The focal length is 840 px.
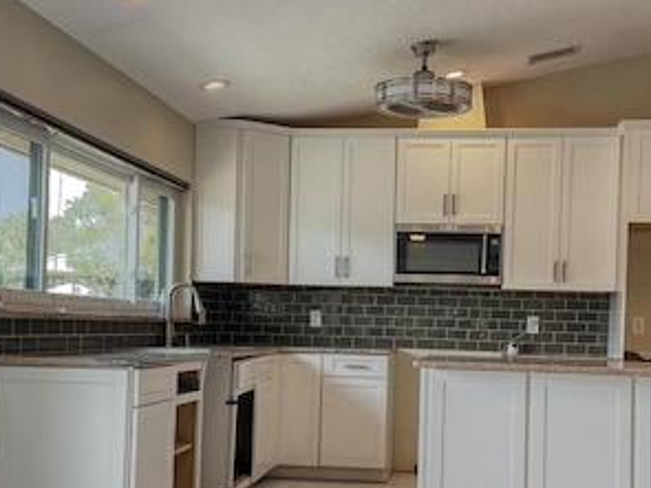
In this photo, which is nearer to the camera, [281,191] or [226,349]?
[226,349]

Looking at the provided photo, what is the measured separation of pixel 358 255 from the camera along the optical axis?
19.0 feet

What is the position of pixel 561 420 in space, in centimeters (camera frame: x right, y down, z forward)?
(107, 80, 368)

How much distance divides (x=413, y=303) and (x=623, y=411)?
2.44 metres

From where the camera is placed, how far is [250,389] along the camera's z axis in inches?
189

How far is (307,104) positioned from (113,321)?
6.81 ft

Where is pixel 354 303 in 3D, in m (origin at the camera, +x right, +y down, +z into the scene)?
(0.21, 0.44, 6.02)

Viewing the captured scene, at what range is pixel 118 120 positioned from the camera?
458 centimetres

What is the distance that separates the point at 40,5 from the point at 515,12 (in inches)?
94.6

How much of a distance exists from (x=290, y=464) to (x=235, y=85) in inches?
96.9

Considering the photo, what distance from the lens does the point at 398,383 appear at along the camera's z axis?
19.4ft

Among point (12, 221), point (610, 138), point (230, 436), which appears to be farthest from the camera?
point (610, 138)

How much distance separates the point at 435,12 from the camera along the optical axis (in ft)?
14.1

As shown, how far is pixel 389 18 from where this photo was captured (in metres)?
4.29

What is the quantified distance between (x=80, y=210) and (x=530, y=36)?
9.11 ft

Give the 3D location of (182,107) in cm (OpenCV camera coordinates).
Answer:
(-91, -86, 545)

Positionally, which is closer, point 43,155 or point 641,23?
point 43,155

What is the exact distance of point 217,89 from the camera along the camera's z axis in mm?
5142

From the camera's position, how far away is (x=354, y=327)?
6.01 metres

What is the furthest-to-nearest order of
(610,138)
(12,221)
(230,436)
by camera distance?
(610,138) → (230,436) → (12,221)

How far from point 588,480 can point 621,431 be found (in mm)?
264

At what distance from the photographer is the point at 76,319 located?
413cm

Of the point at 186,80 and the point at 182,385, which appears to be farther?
the point at 186,80
